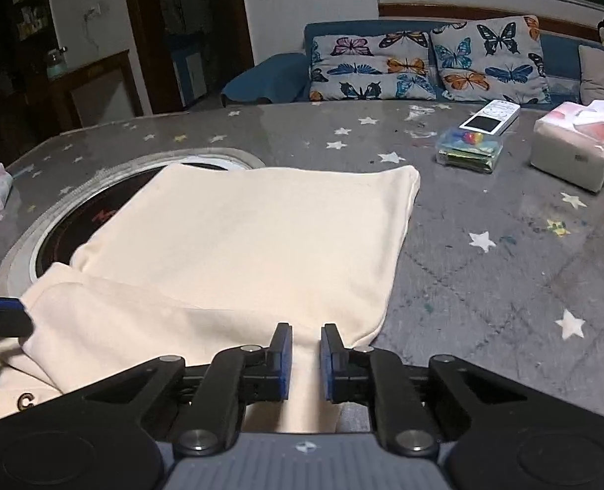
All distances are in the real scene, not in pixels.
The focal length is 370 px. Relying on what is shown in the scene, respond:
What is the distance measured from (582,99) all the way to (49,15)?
377.0 centimetres

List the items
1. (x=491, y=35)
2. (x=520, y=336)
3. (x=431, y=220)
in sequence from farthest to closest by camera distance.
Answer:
(x=491, y=35) → (x=431, y=220) → (x=520, y=336)

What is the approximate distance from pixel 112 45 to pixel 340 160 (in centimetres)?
258.4

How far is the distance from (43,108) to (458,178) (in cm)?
236.6

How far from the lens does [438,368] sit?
82 mm

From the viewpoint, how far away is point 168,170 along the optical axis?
392 mm

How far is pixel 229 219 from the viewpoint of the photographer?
0.990 ft

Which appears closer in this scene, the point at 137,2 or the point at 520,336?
the point at 520,336

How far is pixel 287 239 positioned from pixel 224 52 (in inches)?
146.35

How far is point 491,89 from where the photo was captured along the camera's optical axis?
1.494 metres

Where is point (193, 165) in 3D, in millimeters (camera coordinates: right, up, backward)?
(-129, 95, -420)

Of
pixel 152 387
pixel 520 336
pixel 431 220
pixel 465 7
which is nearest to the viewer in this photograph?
pixel 152 387

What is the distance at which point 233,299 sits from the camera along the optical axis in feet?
0.736

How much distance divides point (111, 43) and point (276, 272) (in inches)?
106.30

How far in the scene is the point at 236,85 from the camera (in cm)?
136.3

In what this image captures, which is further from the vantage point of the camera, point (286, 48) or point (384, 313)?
point (286, 48)

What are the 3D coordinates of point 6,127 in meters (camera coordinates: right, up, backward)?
(-2.623, 1.030, -2.348)

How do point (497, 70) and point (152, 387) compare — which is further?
point (497, 70)

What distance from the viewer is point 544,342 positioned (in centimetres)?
16.9

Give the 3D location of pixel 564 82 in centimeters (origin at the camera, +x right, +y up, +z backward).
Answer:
(139.5, 86.5, -144.9)

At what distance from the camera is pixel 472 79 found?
151.3 centimetres

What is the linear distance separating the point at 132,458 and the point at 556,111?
1.403 ft

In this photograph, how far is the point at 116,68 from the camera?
2061 mm
